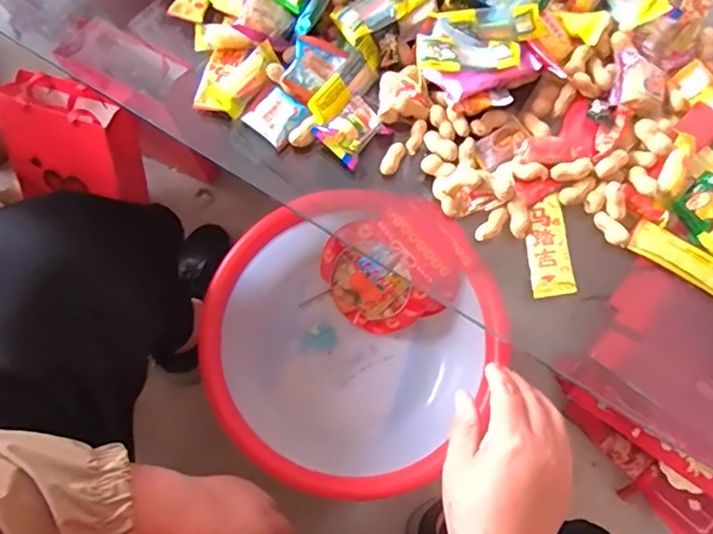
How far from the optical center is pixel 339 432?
2.473 feet

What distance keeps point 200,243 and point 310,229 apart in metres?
0.292

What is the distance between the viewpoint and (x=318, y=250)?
2.540 feet

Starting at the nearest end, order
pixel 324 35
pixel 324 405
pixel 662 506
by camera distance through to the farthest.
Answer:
pixel 324 35 < pixel 324 405 < pixel 662 506

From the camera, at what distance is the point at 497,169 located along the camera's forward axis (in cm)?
48.2

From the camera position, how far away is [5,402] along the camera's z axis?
1.472 feet

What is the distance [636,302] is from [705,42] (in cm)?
47.1

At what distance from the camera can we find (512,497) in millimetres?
359

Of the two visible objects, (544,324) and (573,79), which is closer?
(573,79)

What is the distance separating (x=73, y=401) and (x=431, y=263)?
0.433m

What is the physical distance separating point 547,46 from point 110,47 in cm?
63.3

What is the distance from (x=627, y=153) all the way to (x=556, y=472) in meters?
0.282

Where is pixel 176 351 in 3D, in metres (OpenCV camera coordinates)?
(-0.264, 0.124, 0.812)

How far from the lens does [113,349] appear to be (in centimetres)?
49.2

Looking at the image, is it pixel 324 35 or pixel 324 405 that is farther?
pixel 324 405

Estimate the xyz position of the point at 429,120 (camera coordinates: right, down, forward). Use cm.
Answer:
(6.7, -13.3, 50.3)

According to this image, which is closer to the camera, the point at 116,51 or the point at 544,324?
the point at 116,51

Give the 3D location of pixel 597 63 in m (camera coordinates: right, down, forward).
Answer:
(0.219, -0.185, 0.501)

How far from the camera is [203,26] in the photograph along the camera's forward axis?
522mm

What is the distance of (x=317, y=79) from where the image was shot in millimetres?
494

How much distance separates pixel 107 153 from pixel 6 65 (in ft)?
1.650

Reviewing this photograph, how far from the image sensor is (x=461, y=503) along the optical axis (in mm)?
376

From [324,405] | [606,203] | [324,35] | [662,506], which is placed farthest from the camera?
[662,506]
